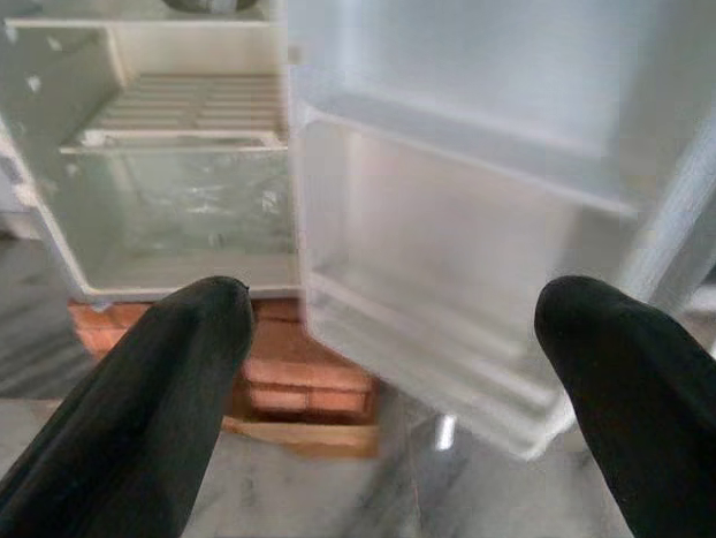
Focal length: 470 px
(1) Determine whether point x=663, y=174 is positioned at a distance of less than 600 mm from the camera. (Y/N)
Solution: Y
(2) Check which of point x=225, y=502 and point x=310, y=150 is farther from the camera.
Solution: Point x=225, y=502
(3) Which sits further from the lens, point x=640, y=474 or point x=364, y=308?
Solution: Point x=364, y=308
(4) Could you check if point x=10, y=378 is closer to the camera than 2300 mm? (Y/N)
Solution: Y
